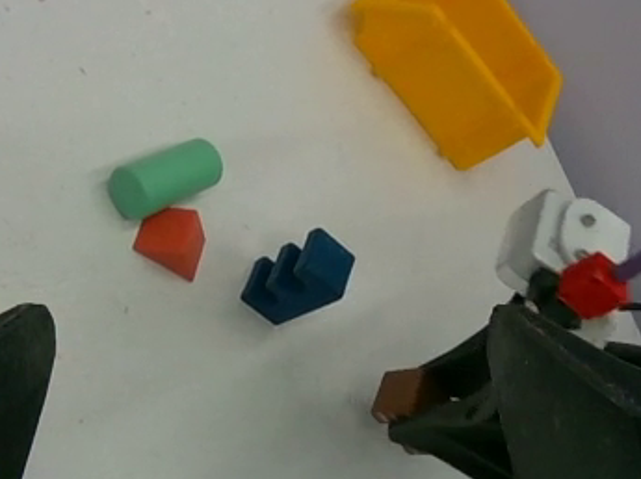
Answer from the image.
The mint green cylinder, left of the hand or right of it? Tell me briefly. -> Left for the mint green cylinder.
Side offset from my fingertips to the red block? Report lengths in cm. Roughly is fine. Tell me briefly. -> Roughly 6 centimetres to the left for the red block.
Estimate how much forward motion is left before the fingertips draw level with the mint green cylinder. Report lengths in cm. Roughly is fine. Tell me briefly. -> 20 centimetres in the pointing direction.
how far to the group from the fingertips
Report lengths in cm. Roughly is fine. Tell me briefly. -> About 25 centimetres.
